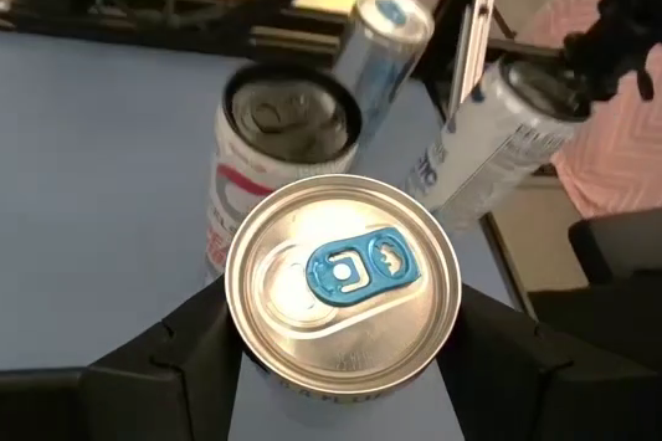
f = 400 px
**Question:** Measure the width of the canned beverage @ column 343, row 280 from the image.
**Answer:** Roughly 4.9 centimeters.

